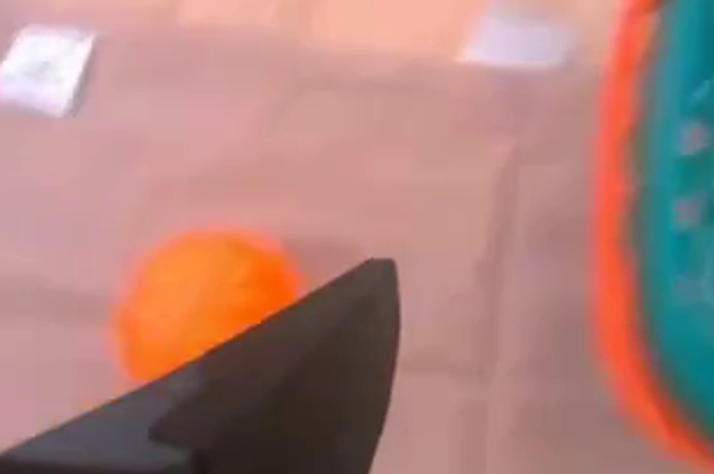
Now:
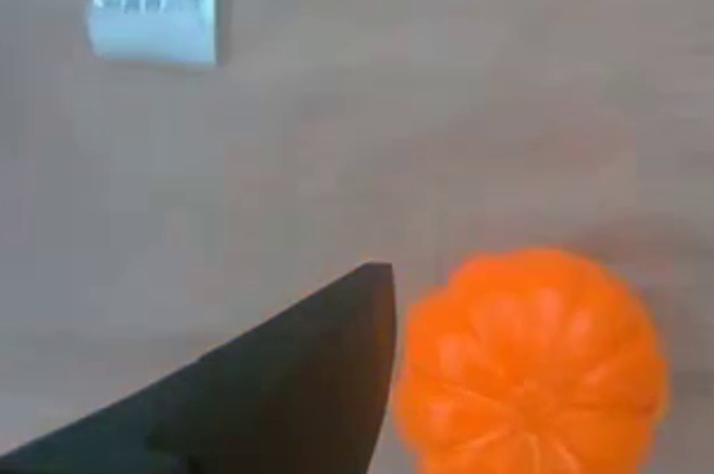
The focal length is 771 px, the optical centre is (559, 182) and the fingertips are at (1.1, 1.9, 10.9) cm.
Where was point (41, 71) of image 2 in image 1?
out of view
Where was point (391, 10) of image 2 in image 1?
[190, 96]
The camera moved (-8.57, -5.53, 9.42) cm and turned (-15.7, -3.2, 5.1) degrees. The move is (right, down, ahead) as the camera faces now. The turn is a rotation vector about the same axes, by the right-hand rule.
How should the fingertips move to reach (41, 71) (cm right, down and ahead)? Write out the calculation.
Same point in image 1: out of view, so can't triangulate
Estimated depth ≈ 16.1 cm
Right of the camera ≈ -11.0 cm
Down from the camera ≈ -2.4 cm
From the fingertips = (right, down, depth) − fingertips = (-11.0, -2.4, 16.1) − (1.1, 1.9, 10.9) = (-12.1, -4.3, 5.2) cm
Is that point where the fingertips would close? no
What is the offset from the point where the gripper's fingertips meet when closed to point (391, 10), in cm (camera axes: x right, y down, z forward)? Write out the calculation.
Same point in image 1: (190, 96)
Lens distortion: small
Corrected for the turn = (190, 96) rotated by (15.7, 3.2, -5.1) degrees = (204, -91)
Parallax in x = 204 − 391 = -187 px
Pixels from centre = 204 − 559 = -355 px
Depth = (focal length × move right − pixels from centre × move ahead) ÷ parallax = (771 × (-8.57) − (-355) × 9.42) ÷ (-187) = (-6607.47 − (-3344.1)) ÷ (-187) = -3263.37 ÷ (-187) = 17.5 cm
Right of the camera = (x − centre x) × depth ÷ focal length = (391 − 559) × 17.5 ÷ 771 = -3.8 cm
Down from the camera = (y − centre y) × depth ÷ focal length = (10 − 182) × 17.5 ÷ 771 = -3.9 cm
From the fingertips = (right, down, depth) − fingertips = (-3.8, -3.9, 17.5) − (1.1, 1.9, 10.9) = (-4.9, -5.8, 6.6) cm
Is that point where the fingertips would close? no
